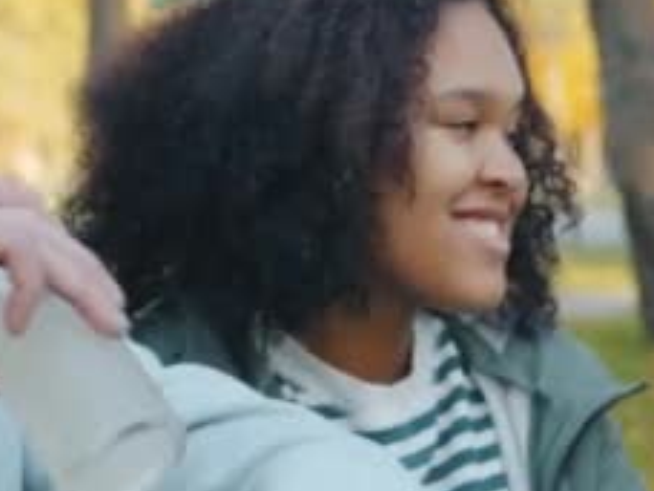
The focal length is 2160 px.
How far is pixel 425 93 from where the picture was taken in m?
2.67

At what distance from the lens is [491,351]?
2729 millimetres

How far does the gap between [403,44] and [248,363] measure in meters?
0.44

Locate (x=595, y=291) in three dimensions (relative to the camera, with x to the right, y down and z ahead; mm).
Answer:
(2023, 347, 16222)

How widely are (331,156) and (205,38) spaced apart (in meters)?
0.29

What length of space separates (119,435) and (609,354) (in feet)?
29.0

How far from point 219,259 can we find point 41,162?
44043 mm

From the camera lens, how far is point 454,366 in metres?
2.73

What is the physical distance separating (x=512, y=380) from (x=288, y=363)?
0.28m

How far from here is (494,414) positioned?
2.70 metres

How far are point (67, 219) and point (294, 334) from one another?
0.40 m

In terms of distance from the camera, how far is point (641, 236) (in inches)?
412

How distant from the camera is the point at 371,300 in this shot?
2684 mm

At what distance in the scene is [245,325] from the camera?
8.87 feet

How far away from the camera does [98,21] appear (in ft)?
38.5

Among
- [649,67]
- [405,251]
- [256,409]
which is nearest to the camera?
[256,409]

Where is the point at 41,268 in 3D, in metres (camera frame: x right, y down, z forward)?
(-0.21, 0.02, 1.65)

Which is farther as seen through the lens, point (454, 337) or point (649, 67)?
point (649, 67)

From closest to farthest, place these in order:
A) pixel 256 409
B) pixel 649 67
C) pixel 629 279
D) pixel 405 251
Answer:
pixel 256 409, pixel 405 251, pixel 649 67, pixel 629 279

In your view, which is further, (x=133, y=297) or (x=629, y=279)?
(x=629, y=279)

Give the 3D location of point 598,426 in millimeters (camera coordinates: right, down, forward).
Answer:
(340, 227, 2692)

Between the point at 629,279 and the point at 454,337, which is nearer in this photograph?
the point at 454,337

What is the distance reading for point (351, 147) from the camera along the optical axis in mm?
2655
